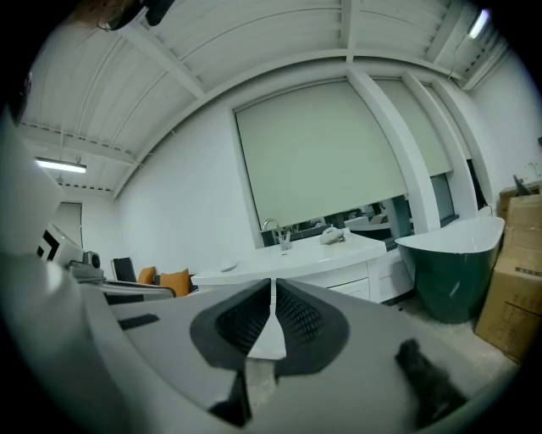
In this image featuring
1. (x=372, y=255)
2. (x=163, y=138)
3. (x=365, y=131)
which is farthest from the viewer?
(x=163, y=138)

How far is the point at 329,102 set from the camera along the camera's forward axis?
1137 mm

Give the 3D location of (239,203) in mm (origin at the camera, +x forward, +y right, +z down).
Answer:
(1182, -315, -120)

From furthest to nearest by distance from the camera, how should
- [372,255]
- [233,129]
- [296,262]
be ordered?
[233,129], [296,262], [372,255]

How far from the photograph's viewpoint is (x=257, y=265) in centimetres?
69.4

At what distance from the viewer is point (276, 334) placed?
0.57m

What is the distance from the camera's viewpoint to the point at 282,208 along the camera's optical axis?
4.134 ft

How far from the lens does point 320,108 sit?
1165mm

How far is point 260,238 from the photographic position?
1.29 m

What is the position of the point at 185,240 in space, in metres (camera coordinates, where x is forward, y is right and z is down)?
(1.371, -1.068, 0.290)

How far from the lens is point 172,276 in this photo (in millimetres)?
1241

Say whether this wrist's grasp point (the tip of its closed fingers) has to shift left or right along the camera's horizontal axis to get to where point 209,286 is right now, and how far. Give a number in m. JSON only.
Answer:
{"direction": "left", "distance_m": 0.366}

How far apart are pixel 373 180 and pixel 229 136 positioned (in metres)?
1.57

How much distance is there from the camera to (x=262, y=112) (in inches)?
52.86

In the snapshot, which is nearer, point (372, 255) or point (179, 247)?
point (372, 255)

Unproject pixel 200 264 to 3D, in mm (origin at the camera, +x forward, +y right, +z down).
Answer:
(1301, -828, 554)

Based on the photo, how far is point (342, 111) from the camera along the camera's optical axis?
3.614ft

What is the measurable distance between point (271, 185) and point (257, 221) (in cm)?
40.5

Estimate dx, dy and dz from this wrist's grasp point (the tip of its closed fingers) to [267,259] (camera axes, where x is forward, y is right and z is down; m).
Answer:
(0.703, -0.028, 0.229)

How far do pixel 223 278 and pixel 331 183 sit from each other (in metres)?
1.17

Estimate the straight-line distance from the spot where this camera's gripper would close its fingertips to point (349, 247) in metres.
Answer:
0.60

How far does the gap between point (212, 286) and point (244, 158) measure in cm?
130.5

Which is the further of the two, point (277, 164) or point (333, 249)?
point (277, 164)

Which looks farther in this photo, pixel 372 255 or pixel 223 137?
pixel 223 137

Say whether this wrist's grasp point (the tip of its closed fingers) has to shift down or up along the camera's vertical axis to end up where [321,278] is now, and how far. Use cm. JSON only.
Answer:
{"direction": "down", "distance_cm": 22.5}

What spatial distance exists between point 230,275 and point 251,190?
3.132ft

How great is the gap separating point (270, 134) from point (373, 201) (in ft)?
4.23
